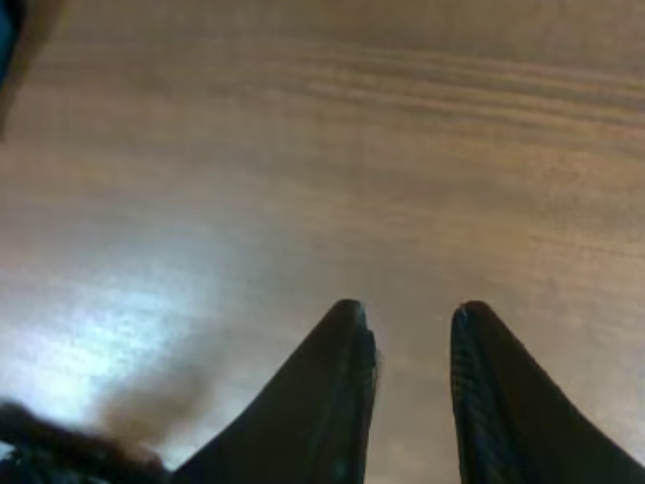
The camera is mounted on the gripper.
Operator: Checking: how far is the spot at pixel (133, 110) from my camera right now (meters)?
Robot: Depth: 0.474 meters.
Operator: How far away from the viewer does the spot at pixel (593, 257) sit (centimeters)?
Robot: The camera is 32.4 centimeters from the spot at pixel (593, 257).
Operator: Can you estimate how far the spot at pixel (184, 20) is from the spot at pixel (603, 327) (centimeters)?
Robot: Estimated: 36.8 centimeters.
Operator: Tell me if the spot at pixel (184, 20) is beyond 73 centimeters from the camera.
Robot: No.
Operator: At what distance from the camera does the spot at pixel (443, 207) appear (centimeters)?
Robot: It's 36.5 centimeters away.
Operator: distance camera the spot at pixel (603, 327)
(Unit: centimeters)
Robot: About 32.6 centimeters.
